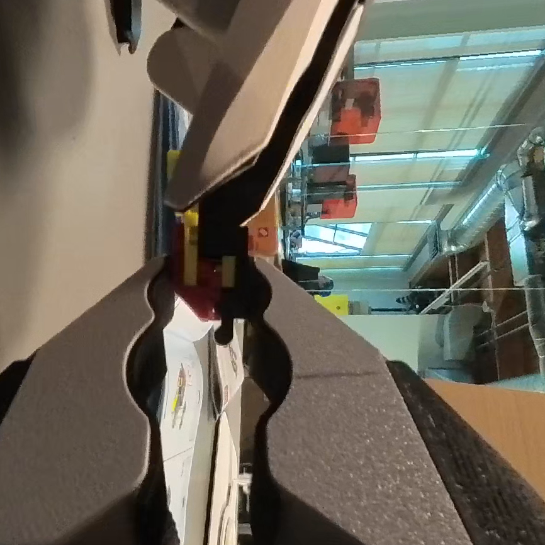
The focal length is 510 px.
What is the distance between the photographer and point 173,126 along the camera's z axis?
26.2 centimetres

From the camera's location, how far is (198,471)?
1.172 ft

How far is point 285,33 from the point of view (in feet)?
0.38

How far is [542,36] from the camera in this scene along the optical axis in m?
4.36

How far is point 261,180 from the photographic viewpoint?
0.15m

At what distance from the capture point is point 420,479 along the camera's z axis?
0.07m

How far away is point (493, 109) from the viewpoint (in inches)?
206.39
